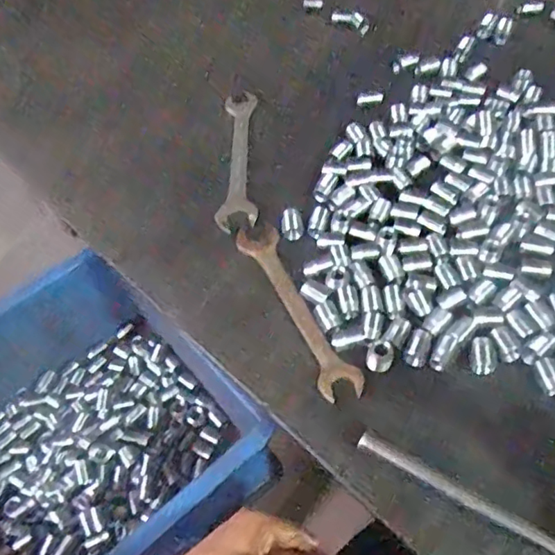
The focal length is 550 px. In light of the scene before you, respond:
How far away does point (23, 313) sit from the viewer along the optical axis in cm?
61.6

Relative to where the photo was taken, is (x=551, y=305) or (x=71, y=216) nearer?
(x=551, y=305)

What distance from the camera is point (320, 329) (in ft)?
1.399

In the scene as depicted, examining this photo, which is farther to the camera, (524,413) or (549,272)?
(549,272)

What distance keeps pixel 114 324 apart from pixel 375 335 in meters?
0.399

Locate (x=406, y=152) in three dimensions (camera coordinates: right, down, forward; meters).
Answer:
(0.123, -0.118, 0.522)

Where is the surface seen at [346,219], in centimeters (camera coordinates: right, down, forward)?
(6.0, -5.1, 48.1)

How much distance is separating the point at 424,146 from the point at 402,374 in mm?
235

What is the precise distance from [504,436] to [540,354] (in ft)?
0.220

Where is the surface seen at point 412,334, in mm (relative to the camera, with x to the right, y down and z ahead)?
(102, 43, 417)

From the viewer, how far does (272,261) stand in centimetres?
46.9

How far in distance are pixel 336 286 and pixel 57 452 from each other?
360 millimetres

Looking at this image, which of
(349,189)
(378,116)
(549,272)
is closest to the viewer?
(549,272)

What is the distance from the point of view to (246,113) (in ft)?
1.871

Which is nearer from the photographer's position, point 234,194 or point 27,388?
point 234,194

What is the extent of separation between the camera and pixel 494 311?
0.423 meters

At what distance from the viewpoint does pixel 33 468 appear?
23.05 inches

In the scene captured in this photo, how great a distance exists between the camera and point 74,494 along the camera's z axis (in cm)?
53.8

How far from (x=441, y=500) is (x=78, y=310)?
0.468 metres

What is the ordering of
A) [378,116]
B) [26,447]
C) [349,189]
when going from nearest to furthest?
[349,189]
[378,116]
[26,447]

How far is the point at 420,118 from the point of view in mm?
546

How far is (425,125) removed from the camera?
0.540 m

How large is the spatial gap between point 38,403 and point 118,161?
30.1cm
